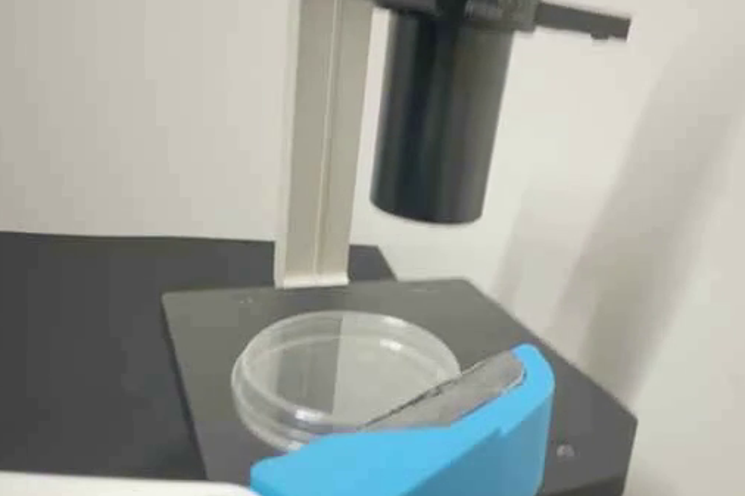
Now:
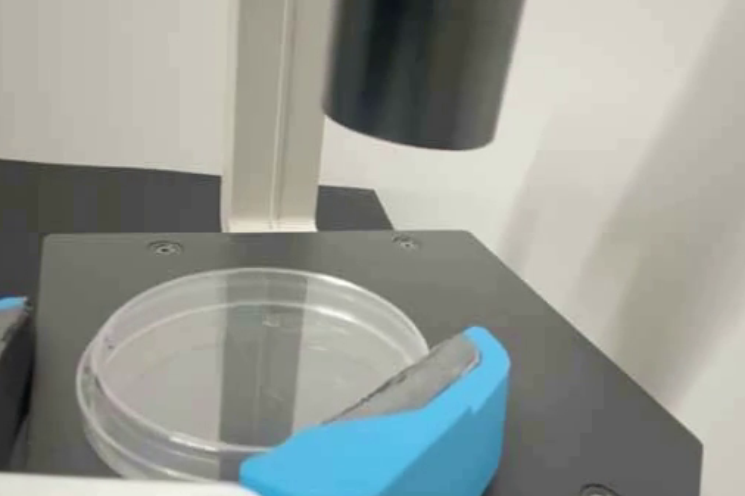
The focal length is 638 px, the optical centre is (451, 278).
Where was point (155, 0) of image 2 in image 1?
[224, 134]
